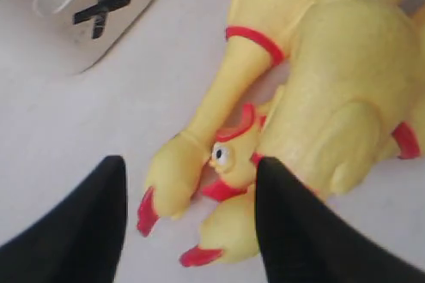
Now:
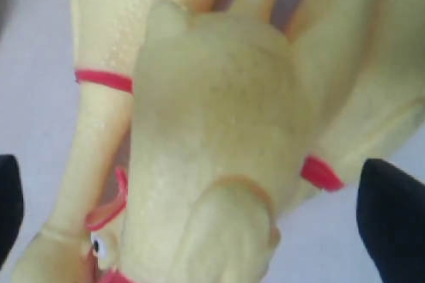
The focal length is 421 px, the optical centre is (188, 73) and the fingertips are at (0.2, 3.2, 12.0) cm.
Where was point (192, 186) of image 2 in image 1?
[335, 99]
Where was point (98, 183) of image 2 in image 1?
[227, 112]
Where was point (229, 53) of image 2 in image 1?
[384, 17]
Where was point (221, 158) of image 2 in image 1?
[360, 84]
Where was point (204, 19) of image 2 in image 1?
out of view
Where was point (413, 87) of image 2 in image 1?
out of view
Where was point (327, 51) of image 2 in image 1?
out of view
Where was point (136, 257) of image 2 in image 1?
[279, 142]
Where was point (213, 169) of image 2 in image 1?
[353, 91]
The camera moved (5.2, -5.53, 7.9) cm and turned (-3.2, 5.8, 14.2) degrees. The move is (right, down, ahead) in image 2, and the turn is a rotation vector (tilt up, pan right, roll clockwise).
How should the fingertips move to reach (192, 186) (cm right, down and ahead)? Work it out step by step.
Same point in image 1: (335, 99)
Lens distortion: small
With the camera's turn undone = (335, 99) rotated by (3.2, -5.8, -14.2) degrees = (288, 45)
Parallax in y = 45 - 186 = -141 px
Pixels from centre = 45 - 73 = -28 px
Depth = (focal length * move down - pixels from centre * move ahead) / parallax = (421 * (-5.53) - (-28) * 7.9) / (-141) = (-2328.13 - (-221.2)) / (-141) = -2106.93 / (-141) = 14.9 cm
Right of the camera = (x - centre x) * depth / focal length = (192 - 188) * 14.9 / 421 = 0.1 cm
Down from the camera = (y - centre y) * depth / focal length = (186 - 73) * 14.9 / 421 = 4.0 cm
Offset = (right, down, depth) - fingertips = (0.1, 4.0, 14.9) - (0.2, 3.2, 12.0) = (-0.1, 0.8, 2.9) cm
If I closed now, would that point be between the fingertips? no
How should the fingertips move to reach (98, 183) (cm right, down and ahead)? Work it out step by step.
Same point in image 1: (227, 112)
Lens distortion: small
With the camera's turn undone = (227, 112) rotated by (3.2, -5.8, -14.2) degrees = (190, 83)
Parallax in y = 83 - 183 = -100 px
Pixels from centre = 83 - 73 = 10 px
Depth = (focal length * move down - pixels from centre * move ahead) / parallax = (421 * (-5.53) - 10 * 7.9) / (-100) = (-2328.13 - 79) / (-100) = -2407.13 / (-100) = 24.1 cm
Right of the camera = (x - centre x) * depth / focal length = (98 - 188) * 24.1 / 421 = -5.2 cm
Down from the camera = (y - centre y) * depth / focal length = (183 - 73) * 24.1 / 421 = 6.3 cm
Offset = (right, down, depth) - fingertips = (-5.2, 6.3, 24.1) - (0.2, 3.2, 12.0) = (-5.4, 3.1, 12.1) cm
If I closed now, would that point be between the fingertips? no
